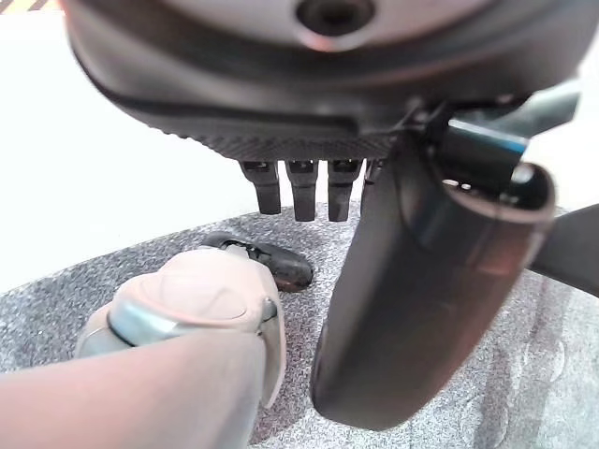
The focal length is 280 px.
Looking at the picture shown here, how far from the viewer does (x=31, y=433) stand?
2.46 inches

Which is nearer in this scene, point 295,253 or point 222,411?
point 222,411

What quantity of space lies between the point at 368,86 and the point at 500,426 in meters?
0.750

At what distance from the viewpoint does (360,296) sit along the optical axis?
2.85 inches

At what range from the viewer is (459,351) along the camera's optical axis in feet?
0.230

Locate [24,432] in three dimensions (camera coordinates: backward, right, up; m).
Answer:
(-0.062, -0.064, -0.044)

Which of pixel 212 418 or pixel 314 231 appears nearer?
pixel 212 418

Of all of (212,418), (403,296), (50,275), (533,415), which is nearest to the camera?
(403,296)

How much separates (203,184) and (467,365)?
0.596 meters

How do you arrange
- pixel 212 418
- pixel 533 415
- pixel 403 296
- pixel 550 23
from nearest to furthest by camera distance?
1. pixel 550 23
2. pixel 403 296
3. pixel 212 418
4. pixel 533 415

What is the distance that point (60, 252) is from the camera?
427mm

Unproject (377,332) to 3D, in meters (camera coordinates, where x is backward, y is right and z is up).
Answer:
(-0.072, 0.017, -0.024)

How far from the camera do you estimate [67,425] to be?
68mm

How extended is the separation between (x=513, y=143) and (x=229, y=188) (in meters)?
0.468

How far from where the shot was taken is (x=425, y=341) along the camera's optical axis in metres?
0.069

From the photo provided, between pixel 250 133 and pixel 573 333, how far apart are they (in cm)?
84.2

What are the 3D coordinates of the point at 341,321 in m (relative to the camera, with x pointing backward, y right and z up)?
(-0.083, 0.009, -0.025)

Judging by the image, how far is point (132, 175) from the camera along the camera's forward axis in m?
0.453

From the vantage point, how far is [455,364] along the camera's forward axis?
0.074m

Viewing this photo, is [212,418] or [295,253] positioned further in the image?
[295,253]

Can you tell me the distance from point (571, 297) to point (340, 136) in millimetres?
812

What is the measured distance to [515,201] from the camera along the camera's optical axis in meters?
0.055

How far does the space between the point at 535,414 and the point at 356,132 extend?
2.621 feet
